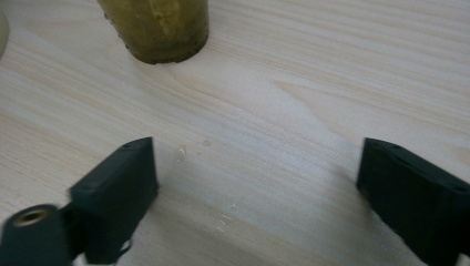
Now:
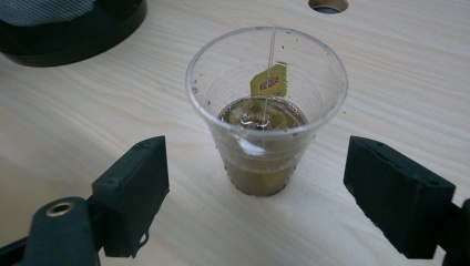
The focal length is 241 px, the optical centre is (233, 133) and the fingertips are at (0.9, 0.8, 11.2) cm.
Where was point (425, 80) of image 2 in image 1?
out of view
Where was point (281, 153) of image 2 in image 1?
out of view
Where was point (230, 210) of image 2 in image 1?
[127, 82]
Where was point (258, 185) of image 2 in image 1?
[155, 34]
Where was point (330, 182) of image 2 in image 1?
[257, 42]
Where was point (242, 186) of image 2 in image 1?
[141, 52]
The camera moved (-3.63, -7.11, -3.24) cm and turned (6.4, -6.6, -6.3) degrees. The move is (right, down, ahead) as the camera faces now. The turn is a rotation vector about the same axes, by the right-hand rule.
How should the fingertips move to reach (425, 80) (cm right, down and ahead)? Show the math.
In image 1: out of view, so can't triangulate
Depth ≈ 22.6 cm
Right of the camera ≈ 18.1 cm
Down from the camera ≈ -5.1 cm
From the fingertips = (right, down, depth) - fingertips = (18.1, -5.1, 22.6) - (0.9, 0.8, 11.2) = (17.2, -5.9, 11.4) cm
Between the fingers? no
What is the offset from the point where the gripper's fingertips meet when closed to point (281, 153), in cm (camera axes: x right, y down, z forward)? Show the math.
In image 1: out of view, so can't triangulate
Depth ≈ 12.0 cm
Right of the camera = (x - centre x) * depth / focal length = (281 - 233) * 12.0 / 241 = 2.4 cm
Down from the camera = (y - centre y) * depth / focal length = (153 - 133) * 12.0 / 241 = 1.0 cm
From the fingertips = (right, down, depth) - fingertips = (2.4, 1.0, 12.0) - (0.9, 0.8, 11.2) = (1.5, 0.2, 0.8) cm
Between the fingers? maybe
